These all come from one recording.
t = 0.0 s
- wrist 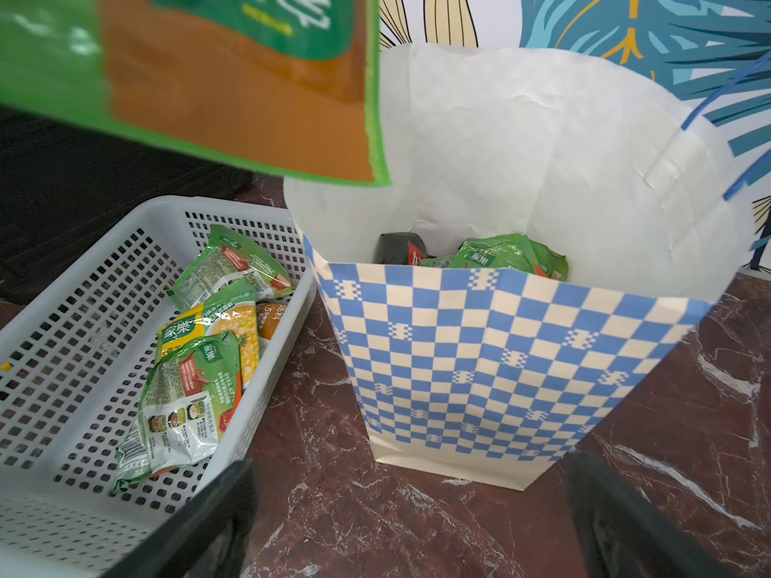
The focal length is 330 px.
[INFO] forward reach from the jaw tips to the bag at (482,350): 7.4 centimetres
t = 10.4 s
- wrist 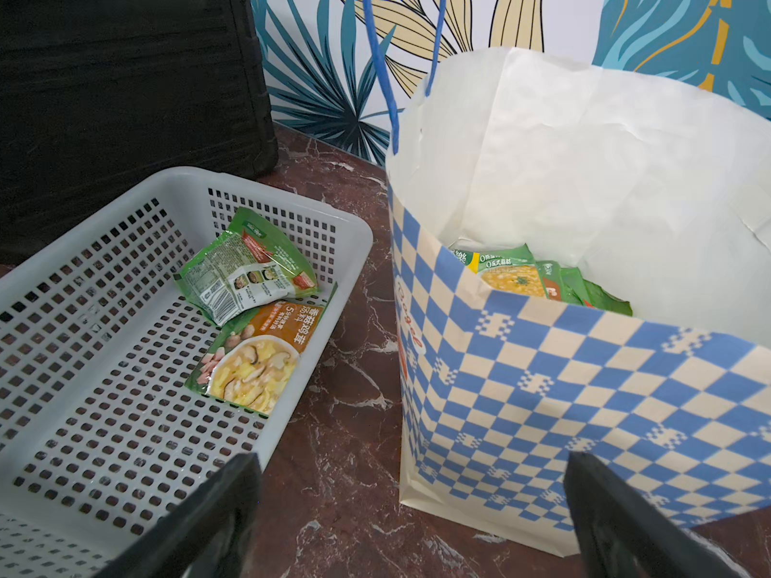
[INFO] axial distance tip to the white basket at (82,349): 18.9 centimetres
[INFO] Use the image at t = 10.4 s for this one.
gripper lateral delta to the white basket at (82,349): 32.0 centimetres left
